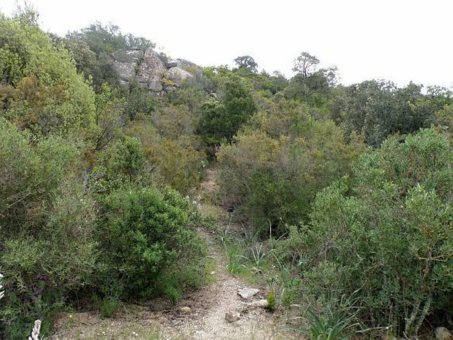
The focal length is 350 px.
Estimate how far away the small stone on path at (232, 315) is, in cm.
622.3
